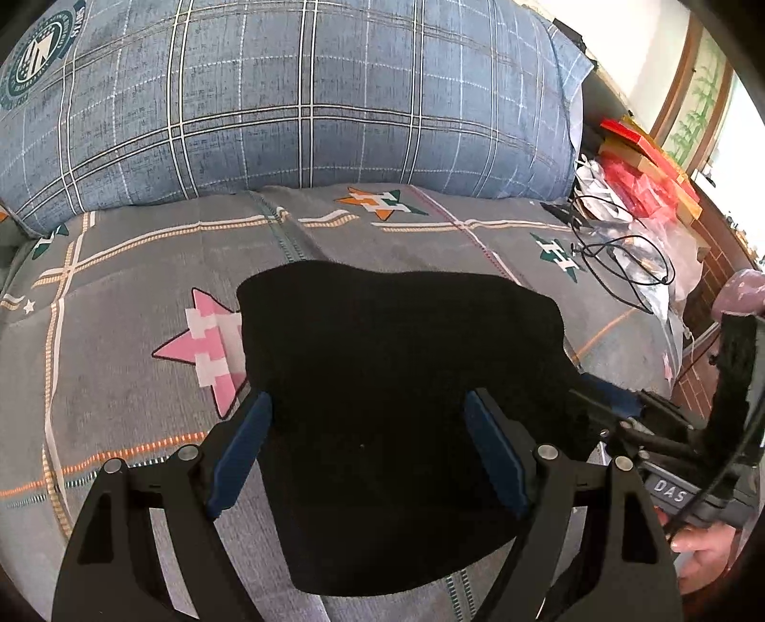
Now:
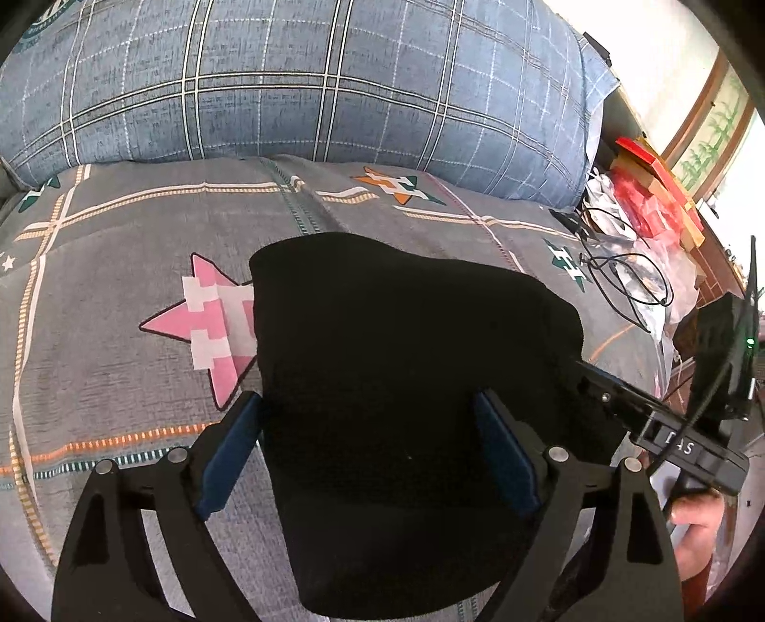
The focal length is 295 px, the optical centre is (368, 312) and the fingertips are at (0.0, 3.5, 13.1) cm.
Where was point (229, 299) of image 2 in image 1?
[225, 326]
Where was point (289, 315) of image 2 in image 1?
[270, 336]
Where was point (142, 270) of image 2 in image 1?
[149, 306]
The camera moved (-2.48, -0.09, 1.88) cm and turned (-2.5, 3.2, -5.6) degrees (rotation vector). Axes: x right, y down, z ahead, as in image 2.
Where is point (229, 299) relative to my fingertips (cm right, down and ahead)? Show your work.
In image 1: (225, 326)
Lens distortion: too large to triangulate
Estimated depth ≈ 15.6 cm
Right of the camera ≈ -8.0 cm
Down from the camera ≈ -0.7 cm
From the fingertips = (right, down, depth) - fingertips = (-8.0, -0.7, 15.6) - (0.0, 3.5, 13.1) = (-8.0, -4.2, 2.5) cm
Between the fingers? no
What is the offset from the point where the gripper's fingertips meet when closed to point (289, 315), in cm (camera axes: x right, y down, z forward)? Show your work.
In image 1: (270, 336)
Lens distortion: too large to triangulate
Estimated depth ≈ 12.5 cm
Right of the camera = (x - centre x) · depth / focal length = (289 - 368) · 12.5 / 295 = -3.3 cm
Down from the camera = (y - centre y) · depth / focal length = (315 - 312) · 12.5 / 295 = 0.1 cm
From the fingertips = (right, down, depth) - fingertips = (-3.3, 0.1, 12.5) - (0.0, 3.5, 13.1) = (-3.3, -3.4, -0.6) cm
Between the fingers? no
